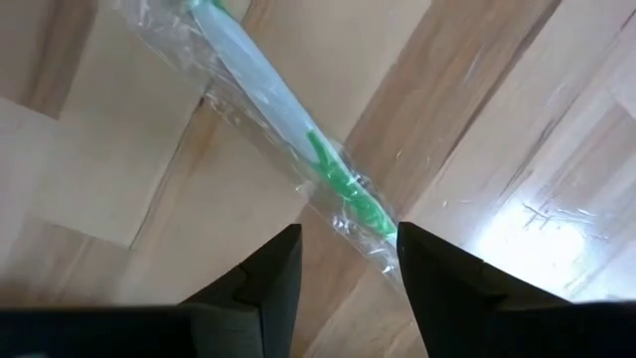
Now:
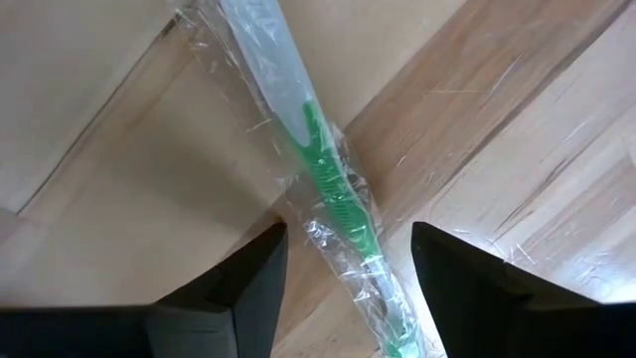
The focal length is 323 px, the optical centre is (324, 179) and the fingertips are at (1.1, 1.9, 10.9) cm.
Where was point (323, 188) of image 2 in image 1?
[337, 191]
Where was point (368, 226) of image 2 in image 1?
[381, 212]
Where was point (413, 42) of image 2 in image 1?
[385, 62]
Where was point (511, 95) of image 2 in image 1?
[484, 78]
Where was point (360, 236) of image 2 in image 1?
[376, 221]
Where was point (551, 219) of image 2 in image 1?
[554, 174]
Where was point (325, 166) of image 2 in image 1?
[334, 175]
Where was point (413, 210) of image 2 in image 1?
[420, 190]
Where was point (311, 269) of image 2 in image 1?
[344, 253]
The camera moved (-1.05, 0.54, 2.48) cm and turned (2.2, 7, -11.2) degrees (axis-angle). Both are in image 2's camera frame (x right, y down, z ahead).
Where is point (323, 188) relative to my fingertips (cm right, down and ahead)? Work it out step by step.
Match in image 1: (337, 191)
Lens distortion: small
Without the rotation = (337, 191) rotated by (-2.2, -7, 11.2) degrees = (294, 202)
Parallax in x = 294 - 323 = -29 px
Pixels from centre = 294 - 324 = -30 px
Depth = (focal length * move right - pixels from centre * move ahead) / parallax = (323 * (-1.05) - (-30) * 2.48) / (-29) = (-339.15 - (-74.4)) / (-29) = -264.75 / (-29) = 9.1 cm
Right of the camera = (x - centre x) * depth / focal length = (323 - 324) * 9.1 / 323 = 0.0 cm
Down from the camera = (y - centre y) * depth / focal length = (188 - 179) * 9.1 / 323 = 0.3 cm
From the fingertips = (right, down, depth) - fingertips = (0.0, 0.3, 9.1) - (1.1, 1.9, 10.9) = (-1.1, -1.6, -1.8) cm
Would the fingertips close on that exact spot? no
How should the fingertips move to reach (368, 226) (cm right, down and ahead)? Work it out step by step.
Match in image 1: (381, 212)
Lens distortion: small
Without the rotation = (381, 212) rotated by (-2.2, -7, 11.2) degrees = (333, 231)
Parallax in x = 333 - 368 = -35 px
Pixels from centre = 333 - 324 = 9 px
Depth = (focal length * move right - pixels from centre * move ahead) / parallax = (323 * (-1.05) - 9 * 2.48) / (-35) = (-339.15 - 22.32) / (-35) = -361.47 / (-35) = 10.3 cm
Right of the camera = (x - centre x) * depth / focal length = (368 - 324) * 10.3 / 323 = 1.4 cm
Down from the camera = (y - centre y) * depth / focal length = (226 - 179) * 10.3 / 323 = 1.5 cm
From the fingertips = (right, down, depth) - fingertips = (1.4, 1.5, 10.3) - (1.1, 1.9, 10.9) = (0.3, -0.4, -0.6) cm
Would the fingertips close on that exact spot? yes
